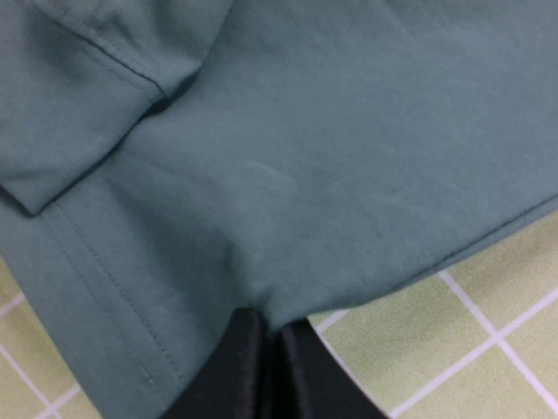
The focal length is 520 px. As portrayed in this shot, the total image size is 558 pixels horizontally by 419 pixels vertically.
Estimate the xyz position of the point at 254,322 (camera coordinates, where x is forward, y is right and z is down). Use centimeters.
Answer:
(10.5, -0.5, 2.3)

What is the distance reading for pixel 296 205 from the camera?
0.516 ft

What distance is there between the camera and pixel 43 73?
16.7 centimetres

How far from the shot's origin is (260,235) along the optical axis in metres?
0.154

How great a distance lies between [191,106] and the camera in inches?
6.62

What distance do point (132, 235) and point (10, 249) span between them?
0.043m

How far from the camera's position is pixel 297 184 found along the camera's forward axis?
0.159m

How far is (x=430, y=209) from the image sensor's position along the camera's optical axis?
154mm

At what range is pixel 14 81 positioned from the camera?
166 mm

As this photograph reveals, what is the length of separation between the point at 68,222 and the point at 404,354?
0.410 feet

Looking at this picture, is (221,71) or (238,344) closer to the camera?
(238,344)

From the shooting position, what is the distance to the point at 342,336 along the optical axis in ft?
0.616

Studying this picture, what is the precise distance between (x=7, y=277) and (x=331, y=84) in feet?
0.455

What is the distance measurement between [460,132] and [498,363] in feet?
0.274

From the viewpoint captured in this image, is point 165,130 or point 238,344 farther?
point 165,130

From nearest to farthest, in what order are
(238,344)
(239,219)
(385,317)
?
(238,344), (239,219), (385,317)

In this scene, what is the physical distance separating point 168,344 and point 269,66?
0.310ft

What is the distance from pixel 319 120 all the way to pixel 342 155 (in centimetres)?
1.3

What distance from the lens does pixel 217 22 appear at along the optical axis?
16.7 cm

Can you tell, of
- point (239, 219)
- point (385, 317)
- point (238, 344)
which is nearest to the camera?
point (238, 344)

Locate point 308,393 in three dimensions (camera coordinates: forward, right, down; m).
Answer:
(0.081, 0.005, 0.028)

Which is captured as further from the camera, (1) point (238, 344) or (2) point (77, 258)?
(2) point (77, 258)

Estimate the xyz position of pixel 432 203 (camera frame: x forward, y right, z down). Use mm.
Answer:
(154, 44, -2)
